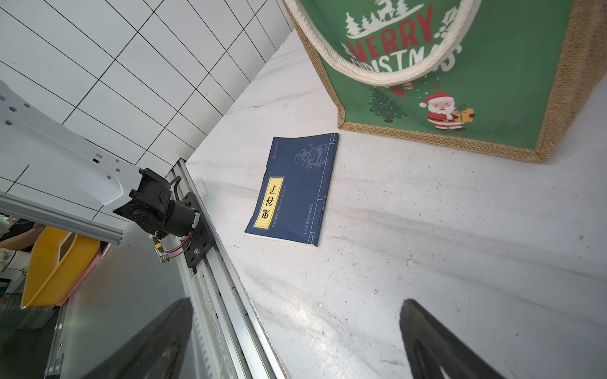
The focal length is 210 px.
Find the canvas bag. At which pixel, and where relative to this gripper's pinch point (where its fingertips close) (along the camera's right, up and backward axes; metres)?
(493,108), offset (0.191, 0.123, -0.109)

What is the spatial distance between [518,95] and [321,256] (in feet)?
0.817

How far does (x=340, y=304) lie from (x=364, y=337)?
0.124ft

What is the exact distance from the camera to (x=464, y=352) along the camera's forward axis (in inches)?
2.56

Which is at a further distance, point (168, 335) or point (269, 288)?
point (269, 288)

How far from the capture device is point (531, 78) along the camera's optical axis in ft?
0.553

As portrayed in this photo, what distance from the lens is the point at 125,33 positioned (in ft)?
1.654

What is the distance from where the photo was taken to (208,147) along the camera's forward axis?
0.629 m

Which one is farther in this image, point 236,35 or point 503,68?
point 236,35

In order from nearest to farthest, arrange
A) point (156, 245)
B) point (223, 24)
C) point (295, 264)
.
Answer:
point (295, 264) → point (156, 245) → point (223, 24)

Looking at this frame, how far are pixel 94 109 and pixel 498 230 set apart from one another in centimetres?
80.1

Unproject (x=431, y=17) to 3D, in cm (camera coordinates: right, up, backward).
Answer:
(10.5, 12.3, -16.3)

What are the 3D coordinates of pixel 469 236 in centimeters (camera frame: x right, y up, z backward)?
(17.7, -4.5, -21.4)

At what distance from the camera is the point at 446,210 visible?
9.27 inches

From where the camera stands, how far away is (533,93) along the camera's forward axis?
175 mm

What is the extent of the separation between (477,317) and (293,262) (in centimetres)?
20.3

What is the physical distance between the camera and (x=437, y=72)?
0.688ft

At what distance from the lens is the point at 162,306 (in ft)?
1.356
